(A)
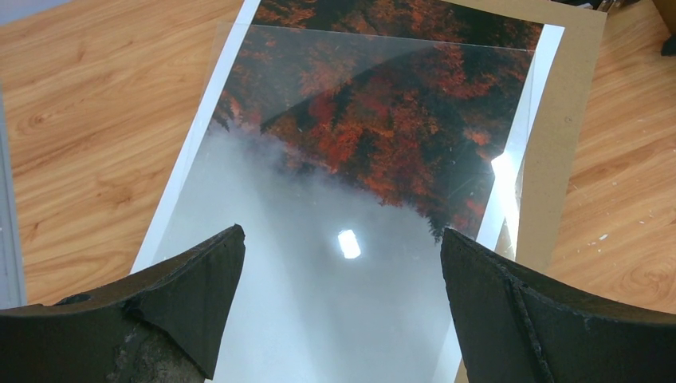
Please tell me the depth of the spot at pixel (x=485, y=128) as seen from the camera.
11.9in
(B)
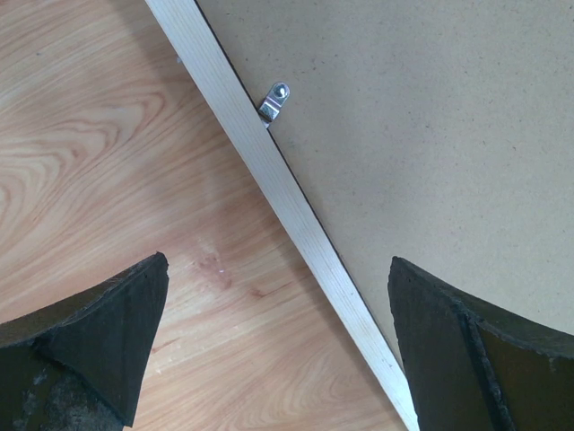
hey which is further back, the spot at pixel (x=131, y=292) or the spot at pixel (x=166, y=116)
The spot at pixel (x=166, y=116)
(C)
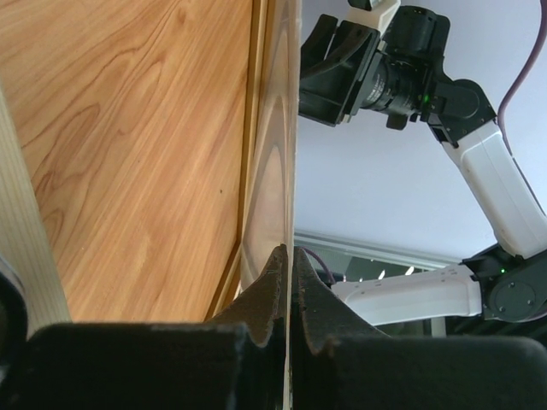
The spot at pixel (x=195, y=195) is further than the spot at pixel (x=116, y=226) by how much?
4.1in
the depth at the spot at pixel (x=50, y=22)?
4.0in
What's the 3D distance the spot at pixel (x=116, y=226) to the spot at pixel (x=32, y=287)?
3.3in
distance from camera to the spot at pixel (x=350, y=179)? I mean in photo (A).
12.1in
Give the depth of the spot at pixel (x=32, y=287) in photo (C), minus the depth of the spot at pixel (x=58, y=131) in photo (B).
-5.0in
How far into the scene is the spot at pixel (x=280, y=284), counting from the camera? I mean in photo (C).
4.0in
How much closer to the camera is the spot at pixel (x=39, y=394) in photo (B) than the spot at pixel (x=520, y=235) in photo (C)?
14.7in
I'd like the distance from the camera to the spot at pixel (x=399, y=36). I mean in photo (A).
12.6in
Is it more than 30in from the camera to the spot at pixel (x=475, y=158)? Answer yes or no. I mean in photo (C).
No
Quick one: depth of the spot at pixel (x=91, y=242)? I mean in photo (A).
13.3in
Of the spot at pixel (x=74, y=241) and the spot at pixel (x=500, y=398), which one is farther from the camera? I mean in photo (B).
The spot at pixel (x=74, y=241)
